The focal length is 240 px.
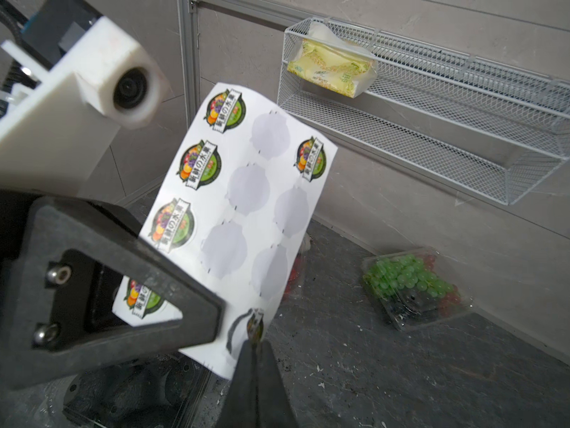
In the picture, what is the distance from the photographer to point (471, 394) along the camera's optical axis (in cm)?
49.3

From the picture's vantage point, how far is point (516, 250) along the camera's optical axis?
21.61 inches

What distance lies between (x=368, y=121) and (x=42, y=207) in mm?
536

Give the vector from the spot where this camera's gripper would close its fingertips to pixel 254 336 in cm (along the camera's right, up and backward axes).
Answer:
(-0.4, 0.2, -0.6)

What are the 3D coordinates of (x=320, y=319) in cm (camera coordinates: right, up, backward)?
(7.3, -20.9, -51.9)

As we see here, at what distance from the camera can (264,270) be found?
0.11 meters

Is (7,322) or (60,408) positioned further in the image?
(60,408)

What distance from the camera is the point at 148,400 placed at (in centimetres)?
31.3

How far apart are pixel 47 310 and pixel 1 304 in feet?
0.05

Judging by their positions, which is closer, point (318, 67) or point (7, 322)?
point (7, 322)

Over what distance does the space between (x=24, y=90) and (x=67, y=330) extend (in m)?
0.09

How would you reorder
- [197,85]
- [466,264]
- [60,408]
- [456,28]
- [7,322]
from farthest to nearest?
1. [197,85]
2. [466,264]
3. [456,28]
4. [60,408]
5. [7,322]

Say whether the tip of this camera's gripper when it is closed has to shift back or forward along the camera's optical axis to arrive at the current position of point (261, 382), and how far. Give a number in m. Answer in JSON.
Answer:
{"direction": "back", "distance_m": 0.025}

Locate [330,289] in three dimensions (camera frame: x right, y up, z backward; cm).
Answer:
(10.1, -16.4, -57.1)

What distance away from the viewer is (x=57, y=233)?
0.258 ft

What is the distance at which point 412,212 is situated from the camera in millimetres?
605

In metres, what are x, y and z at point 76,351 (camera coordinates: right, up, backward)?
(-0.078, -0.048, -0.082)

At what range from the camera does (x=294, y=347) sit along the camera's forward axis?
18.38 inches

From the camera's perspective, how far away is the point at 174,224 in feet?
0.33

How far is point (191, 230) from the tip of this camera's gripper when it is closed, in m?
0.06

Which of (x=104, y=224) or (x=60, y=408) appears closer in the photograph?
(x=104, y=224)

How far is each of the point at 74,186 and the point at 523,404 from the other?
0.77 metres

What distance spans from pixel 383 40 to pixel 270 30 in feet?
0.84

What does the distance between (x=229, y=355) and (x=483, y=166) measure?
0.54 meters

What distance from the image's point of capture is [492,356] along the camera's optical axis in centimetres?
55.5

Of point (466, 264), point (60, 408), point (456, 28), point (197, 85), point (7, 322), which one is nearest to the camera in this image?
point (7, 322)

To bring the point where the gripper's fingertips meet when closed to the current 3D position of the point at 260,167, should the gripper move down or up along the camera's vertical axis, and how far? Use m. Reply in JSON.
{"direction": "up", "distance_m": 0.071}
